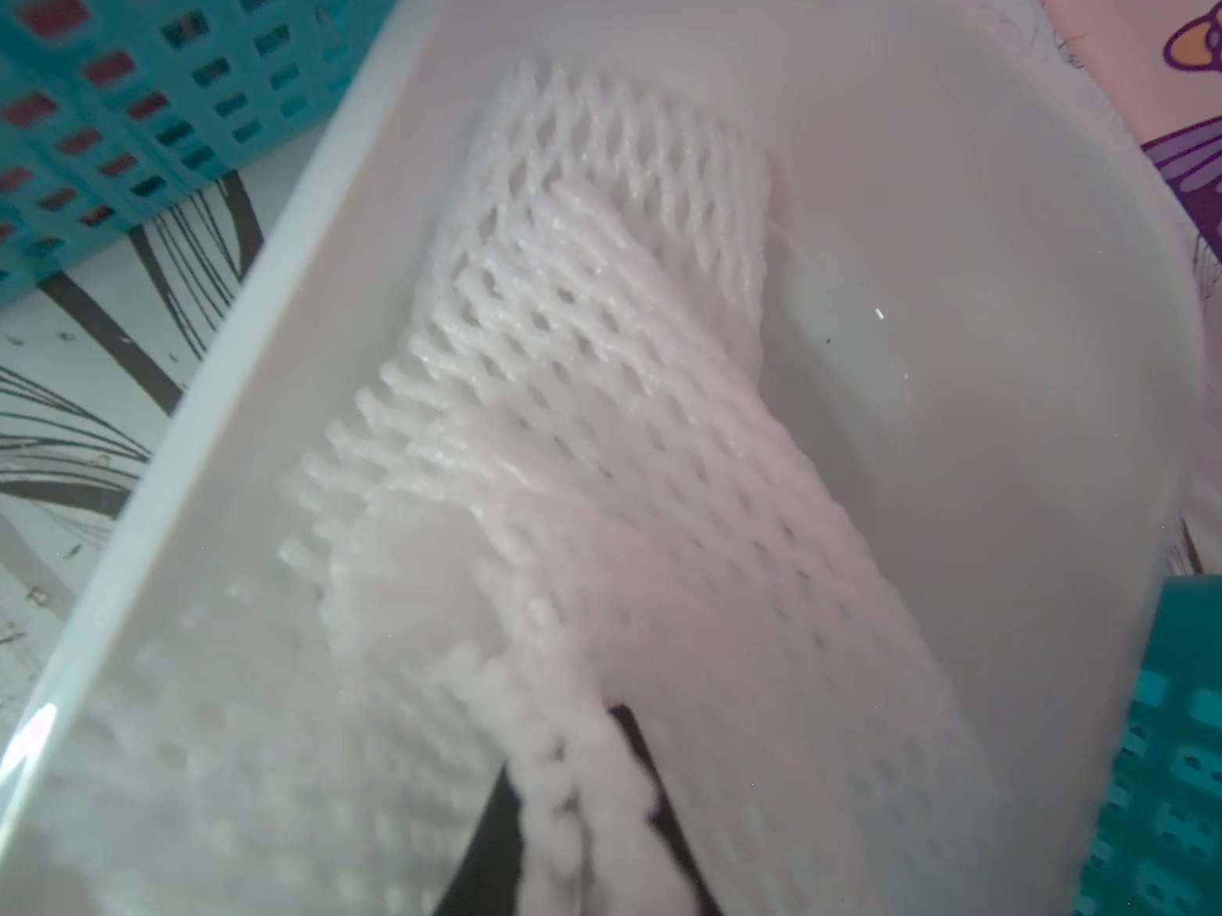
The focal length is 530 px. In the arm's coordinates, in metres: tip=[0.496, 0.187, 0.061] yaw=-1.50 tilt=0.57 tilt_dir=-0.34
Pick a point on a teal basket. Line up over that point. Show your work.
Teal basket: pixel (37, 111)
Spot straight below the gripper: (534, 657)
Error right in the image ≈ -0.086 m
Error up in the image ≈ 0.097 m
Image right, in the arm's axes = (cos(yaw), sin(yaw)) = (cos(-1.50), sin(-1.50)) = (0.071, -0.997)
Image up, in the arm's axes = (-sin(yaw), cos(yaw)) = (0.997, 0.071)
Move = error right × image right + error up × image up = -0.086 × (0.071, -0.997) + 0.097 × (0.997, 0.071) = (0.091, 0.093) m
New position = tip + move = (0.496, 0.187) + (0.091, 0.093) = (0.587, 0.280) m
Length of the move = √(0.091² + 0.093²) = 0.130 m
Lined up before the move (within 0.02 m)? 0.130 ≥ 0.02, so no
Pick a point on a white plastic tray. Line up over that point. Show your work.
White plastic tray: pixel (1059, 356)
Spot straight below the gripper: (534, 657)
Error right in the image ≈ 0.111 m
Error up in the image ≈ 0.070 m
Image right, in the arm's axes = (cos(yaw), sin(yaw)) = (cos(-1.50), sin(-1.50)) = (0.071, -0.997)
Image up, in the arm's axes = (-sin(yaw), cos(yaw)) = (0.997, 0.071)
Move = error right × image right + error up × image up = 0.111 × (0.071, -0.997) + 0.070 × (0.997, 0.071) = (0.078, -0.106) m
New position = tip + move = (0.496, 0.187) + (0.078, -0.106) = (0.574, 0.081) m
Length of the move = √(0.078² + (-0.106)²) = 0.132 m
Lined up before the move (within 0.02 m)? 0.132 ≥ 0.02, so no
